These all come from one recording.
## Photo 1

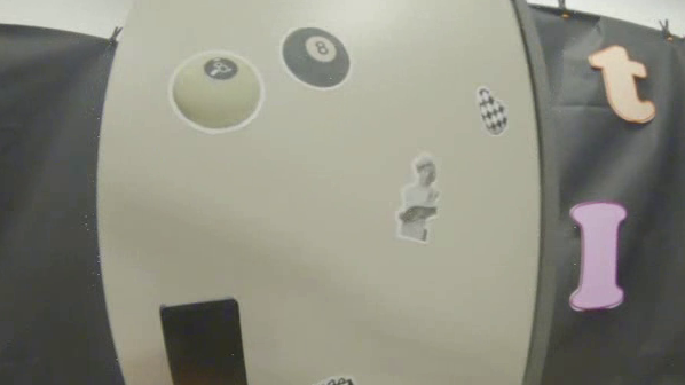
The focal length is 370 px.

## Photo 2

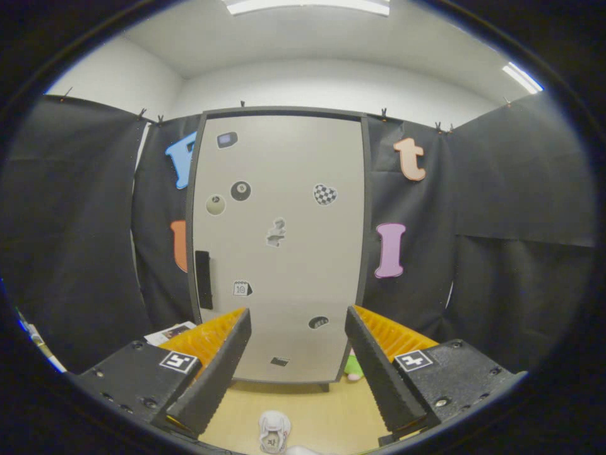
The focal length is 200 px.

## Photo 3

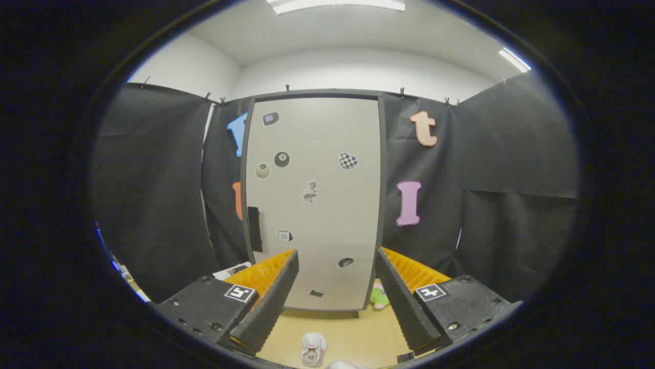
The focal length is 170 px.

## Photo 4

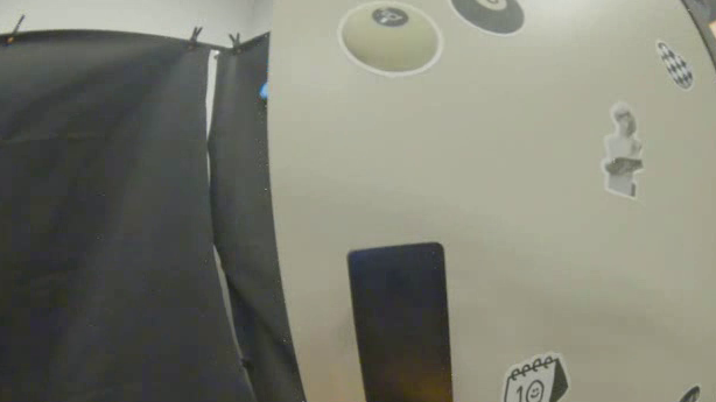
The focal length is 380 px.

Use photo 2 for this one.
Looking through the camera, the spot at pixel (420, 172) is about 36.2 in away.
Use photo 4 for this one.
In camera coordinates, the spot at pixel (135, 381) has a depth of 29.5 in.
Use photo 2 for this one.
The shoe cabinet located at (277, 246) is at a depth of 16.7 in.
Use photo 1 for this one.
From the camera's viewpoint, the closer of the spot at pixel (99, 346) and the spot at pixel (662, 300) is the spot at pixel (662, 300).
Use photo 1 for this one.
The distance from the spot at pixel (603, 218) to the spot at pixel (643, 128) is 12.5 in.
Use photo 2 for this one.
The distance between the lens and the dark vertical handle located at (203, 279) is 16.0 in.
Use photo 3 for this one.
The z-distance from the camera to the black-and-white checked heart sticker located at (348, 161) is 17.1 in.
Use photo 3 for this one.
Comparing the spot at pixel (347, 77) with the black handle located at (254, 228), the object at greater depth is the spot at pixel (347, 77).
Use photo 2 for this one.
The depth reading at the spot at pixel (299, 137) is 16.5 in.
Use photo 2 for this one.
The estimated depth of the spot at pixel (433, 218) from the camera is 36.6 in.
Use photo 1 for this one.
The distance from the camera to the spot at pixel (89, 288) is 33.5 in.
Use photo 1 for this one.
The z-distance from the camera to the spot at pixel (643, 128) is 28.1 in.
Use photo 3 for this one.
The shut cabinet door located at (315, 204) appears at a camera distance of 17.2 in.
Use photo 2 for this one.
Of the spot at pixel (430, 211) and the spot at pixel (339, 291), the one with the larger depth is the spot at pixel (430, 211).
